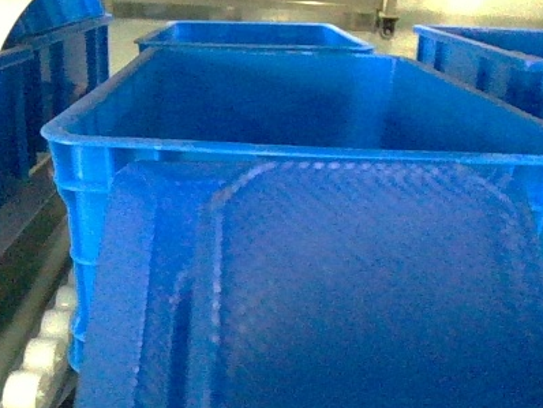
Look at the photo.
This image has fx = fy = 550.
(1) Depth-wise, the surface at <112, 97> or the surface at <330, 407>: which comes first?
Solution: The surface at <330, 407>.
(2) Taking 0.04 m as the threshold, is the surface at <292, 395> beyond it from the camera?
Solution: Yes.
(3) Let me check the distance from the surface at <17, 407> to the surface at <42, 41>. Use metres. No need to be exact.
Solution: 0.50 m.
(4) Which is closer to where the photo was taken from, the surface at <269, 355> or the surface at <42, 41>?
Solution: The surface at <269, 355>.
(5) Judging from the image, how far is the surface at <112, 97> from the surface at <269, 355>? Use metres. No need to be exact.
Solution: 0.38 m.
(6) How far is the surface at <208, 225> from where the picture was taken? Use metres. No need to be exact.
Solution: 0.07 m.
(7) Has the surface at <17, 407> got more than 0.7 m of space between it and the camera?
Solution: No.
(8) Estimate, in the real 3D scene, the distance from the surface at <208, 225> to the surface at <330, 407>. Use metres. No need to be exact.
Solution: 0.03 m.
